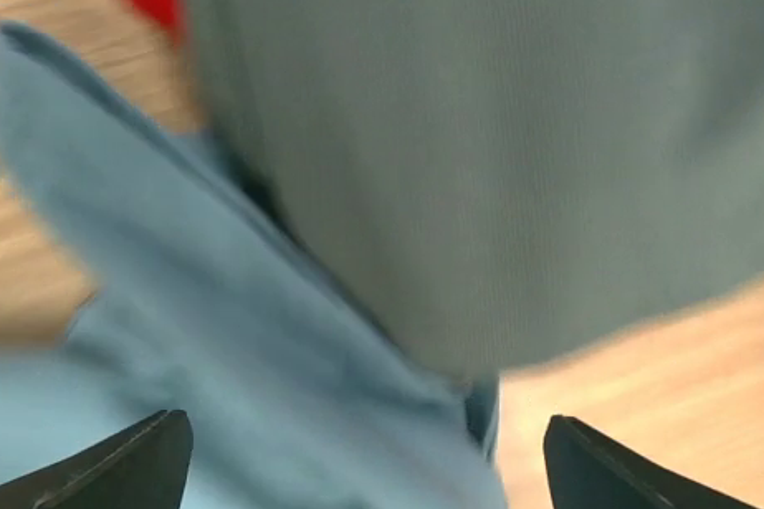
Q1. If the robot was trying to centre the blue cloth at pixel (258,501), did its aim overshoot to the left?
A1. no

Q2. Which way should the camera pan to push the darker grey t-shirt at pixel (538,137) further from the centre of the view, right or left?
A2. left

